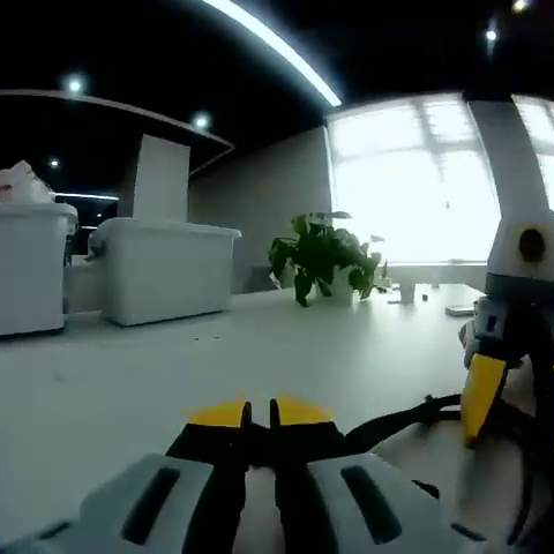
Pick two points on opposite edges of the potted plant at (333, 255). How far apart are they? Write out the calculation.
Physical size ~ 32.6 cm
Endpoints: (271, 263), (367, 252)
Size in pixels = sqrt((367 - 271)**2 + (263 - 252)**2) = 97 px
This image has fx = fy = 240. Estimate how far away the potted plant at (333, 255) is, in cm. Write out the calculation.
Distance = focal length * physical size / size in pixels = 240 * 32.6 / 97 = 80.7 cm
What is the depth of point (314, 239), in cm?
77.2
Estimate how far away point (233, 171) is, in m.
3.422
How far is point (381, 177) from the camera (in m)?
2.059
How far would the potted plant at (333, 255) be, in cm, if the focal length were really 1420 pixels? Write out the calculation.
Distance = focal length * physical size / size in pixels = 1420 * 32.6 / 97 = 477.2 cm
